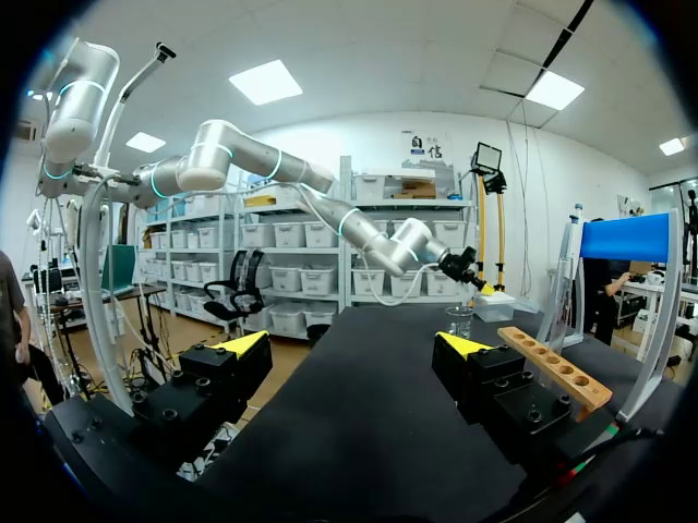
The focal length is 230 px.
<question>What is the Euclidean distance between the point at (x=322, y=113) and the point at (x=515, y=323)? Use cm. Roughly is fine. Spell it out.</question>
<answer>Two hundred ninety-one centimetres.</answer>
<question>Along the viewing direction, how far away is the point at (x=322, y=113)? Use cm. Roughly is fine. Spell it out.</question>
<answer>Two hundred forty-eight centimetres.</answer>
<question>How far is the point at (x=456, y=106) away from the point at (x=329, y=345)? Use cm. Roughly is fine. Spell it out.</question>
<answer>Two hundred eighty-four centimetres.</answer>
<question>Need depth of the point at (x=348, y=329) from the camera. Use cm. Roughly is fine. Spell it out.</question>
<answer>Fifty-nine centimetres.</answer>
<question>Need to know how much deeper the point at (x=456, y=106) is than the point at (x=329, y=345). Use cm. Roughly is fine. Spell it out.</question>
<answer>One hundred sixty-two centimetres.</answer>
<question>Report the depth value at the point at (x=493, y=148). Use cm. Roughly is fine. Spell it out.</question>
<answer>One hundred fifty-two centimetres.</answer>
